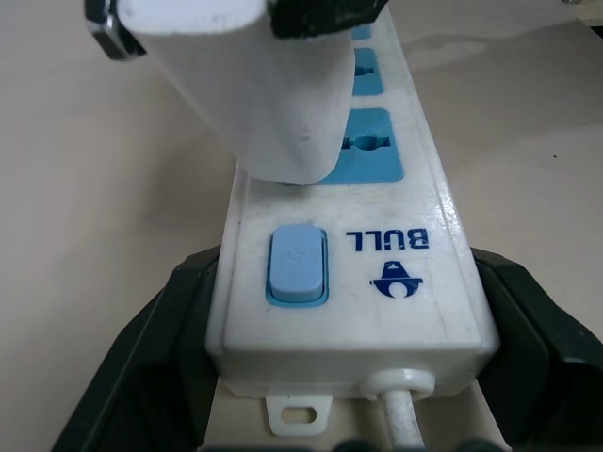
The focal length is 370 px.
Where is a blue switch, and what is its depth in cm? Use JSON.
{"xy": [296, 284], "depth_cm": 7.3}
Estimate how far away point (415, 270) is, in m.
0.077
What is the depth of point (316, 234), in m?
0.081
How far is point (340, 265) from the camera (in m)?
0.079
